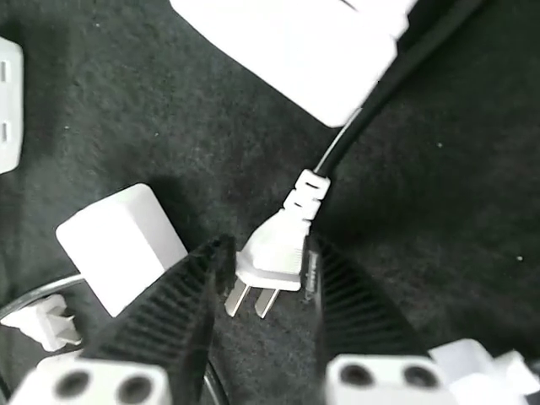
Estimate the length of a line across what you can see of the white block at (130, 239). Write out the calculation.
Actual size ≈ 3.4 cm
Endpoints: (81, 274), (165, 216)
Apparent size = √((165 - 81)² + (274 - 216)²) = 102 px
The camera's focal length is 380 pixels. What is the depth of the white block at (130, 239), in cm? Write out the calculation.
Depth = focal length · actual size / apparent size = 380 · 3.4 / 102 = 12.7 cm
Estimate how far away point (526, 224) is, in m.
0.10
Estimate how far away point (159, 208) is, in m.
0.12
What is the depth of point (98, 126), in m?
0.13
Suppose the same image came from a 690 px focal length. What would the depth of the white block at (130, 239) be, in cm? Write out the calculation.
Depth = focal length · actual size / apparent size = 690 · 3.4 / 102 = 23.0 cm
